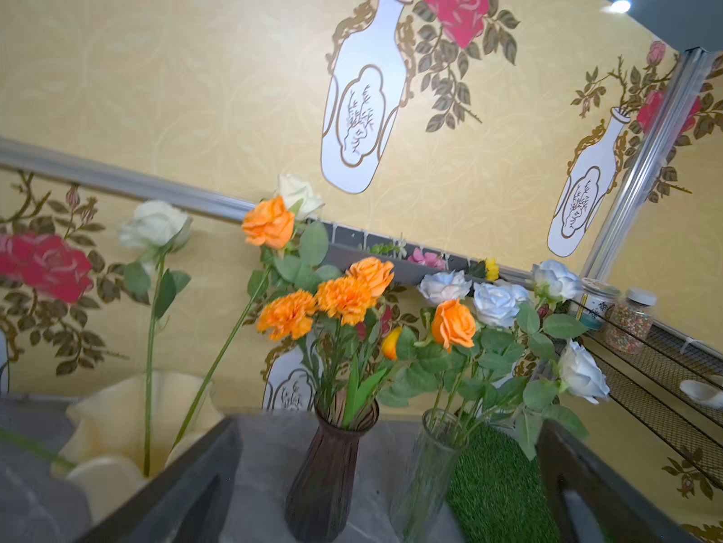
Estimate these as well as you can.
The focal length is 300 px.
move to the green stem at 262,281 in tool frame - 173 mm to the left; 129 mm down; 313 mm forward
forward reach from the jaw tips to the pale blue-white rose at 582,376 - 228 mm
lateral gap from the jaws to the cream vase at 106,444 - 308 mm to the left
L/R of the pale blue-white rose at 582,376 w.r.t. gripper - right
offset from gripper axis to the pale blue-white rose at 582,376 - 258 mm to the right; 214 mm down
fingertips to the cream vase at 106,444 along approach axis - 153 mm
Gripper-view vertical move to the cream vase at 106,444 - down
